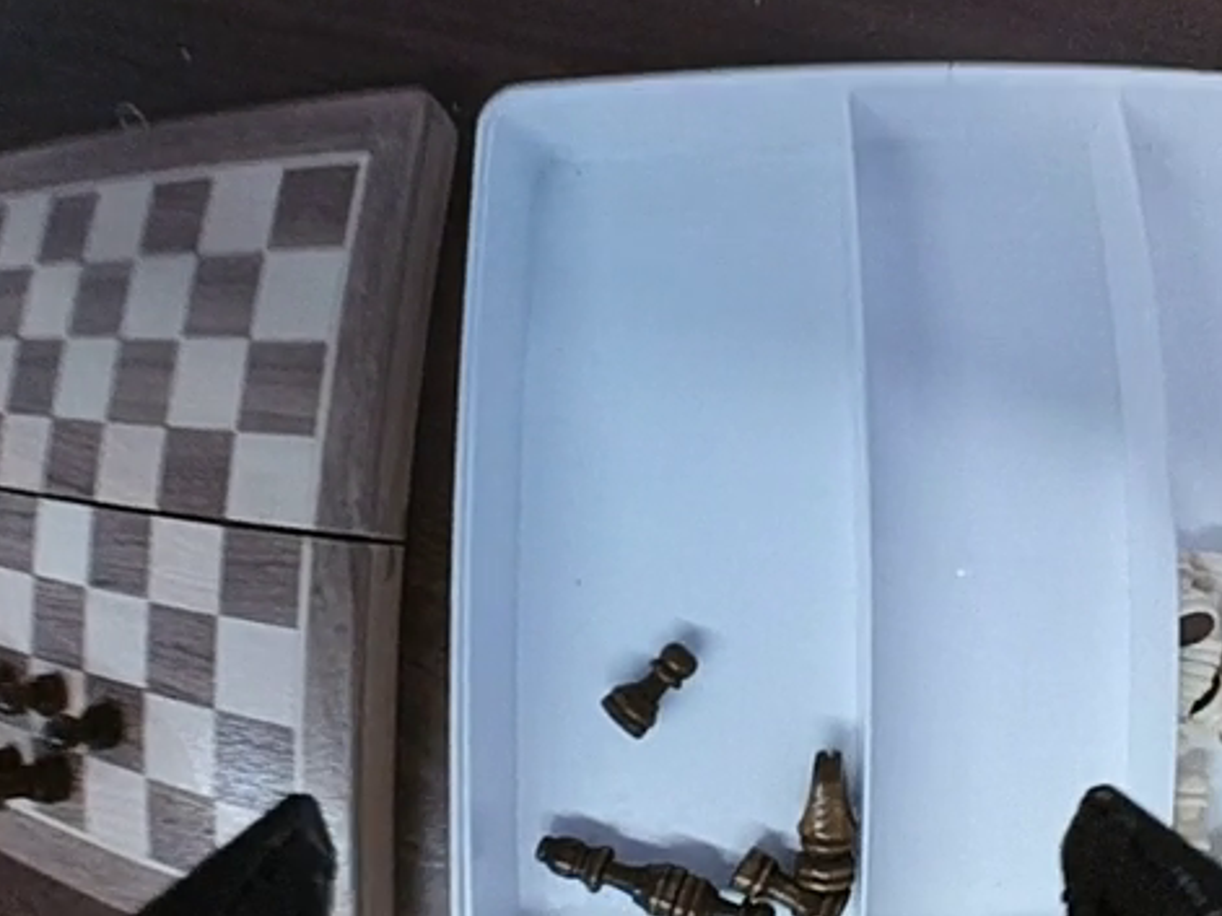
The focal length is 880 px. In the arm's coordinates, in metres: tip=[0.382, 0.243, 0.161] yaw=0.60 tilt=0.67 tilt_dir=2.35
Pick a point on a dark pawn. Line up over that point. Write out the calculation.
Dark pawn: pixel (99, 727)
Going straight down, the gripper lands at: (777, 708)
Offset right in the image ≈ -0.217 m
Offset up in the image ≈ -0.018 m
Image right, in the arm's axes = (cos(yaw), sin(yaw)) = (cos(0.60), sin(0.60)) = (0.825, 0.565)
Image up, in the arm's axes = (-sin(yaw), cos(yaw)) = (-0.565, 0.825)
Move = offset right × image right + offset up × image up = -0.217 × (0.825, 0.565) + (-0.018) × (-0.565, 0.825) = (-0.169, -0.137) m
New position = tip + move = (0.382, 0.243) + (-0.169, -0.137) = (0.213, 0.106) m
Length of the move = √((-0.169)² + (-0.137)²) = 0.218 m
Lined up already (within 0.02 m)? 0.218 ≥ 0.02, so no
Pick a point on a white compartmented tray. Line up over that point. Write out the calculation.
White compartmented tray: pixel (867, 372)
Going straight down, the gripper lands at: (777, 708)
Offset right in the image ≈ 0.029 m
Offset up in the image ≈ 0.094 m
Image right, in the arm's axes = (cos(yaw), sin(yaw)) = (cos(0.60), sin(0.60)) = (0.825, 0.565)
Image up, in the arm's axes = (-sin(yaw), cos(yaw)) = (-0.565, 0.825)
Move = offset right × image right + offset up × image up = 0.029 × (0.825, 0.565) + 0.094 × (-0.565, 0.825) = (-0.029, 0.094) m
New position = tip + move = (0.382, 0.243) + (-0.029, 0.094) = (0.353, 0.337) m
Length of the move = √((-0.029)² + 0.094²) = 0.098 m
Lined up already (within 0.02 m)? 0.098 ≥ 0.02, so no
